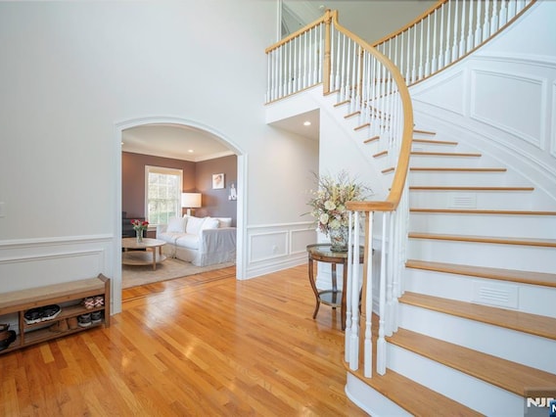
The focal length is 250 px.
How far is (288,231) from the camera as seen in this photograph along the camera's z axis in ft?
15.2

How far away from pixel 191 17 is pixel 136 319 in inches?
144

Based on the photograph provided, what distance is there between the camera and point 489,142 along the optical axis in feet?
8.83

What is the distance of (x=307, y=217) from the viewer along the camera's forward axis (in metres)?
5.06

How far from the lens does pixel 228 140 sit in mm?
3675

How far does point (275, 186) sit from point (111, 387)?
3341mm

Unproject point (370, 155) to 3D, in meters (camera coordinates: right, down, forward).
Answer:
(1.01, -0.59, 2.82)

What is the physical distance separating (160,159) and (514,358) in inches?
307

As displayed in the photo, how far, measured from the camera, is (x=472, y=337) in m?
1.37

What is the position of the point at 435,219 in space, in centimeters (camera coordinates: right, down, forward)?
(131, 9, 215)

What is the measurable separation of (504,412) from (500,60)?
314cm

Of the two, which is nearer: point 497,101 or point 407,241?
point 407,241

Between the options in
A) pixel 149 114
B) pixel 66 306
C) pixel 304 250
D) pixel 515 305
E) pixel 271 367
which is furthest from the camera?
pixel 304 250

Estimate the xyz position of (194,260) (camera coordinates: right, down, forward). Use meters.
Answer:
(-1.58, 0.98, 4.76)

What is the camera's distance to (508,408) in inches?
43.9

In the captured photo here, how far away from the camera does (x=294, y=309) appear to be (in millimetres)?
2768

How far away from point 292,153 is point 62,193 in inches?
134

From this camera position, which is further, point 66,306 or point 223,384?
point 66,306

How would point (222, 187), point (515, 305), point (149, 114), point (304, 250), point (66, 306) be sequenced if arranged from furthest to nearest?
point (222, 187) → point (304, 250) → point (149, 114) → point (66, 306) → point (515, 305)

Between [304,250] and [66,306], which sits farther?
[304,250]

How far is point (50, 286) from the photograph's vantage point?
7.23ft

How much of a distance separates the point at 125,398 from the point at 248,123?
138 inches

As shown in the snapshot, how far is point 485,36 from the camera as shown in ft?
9.35
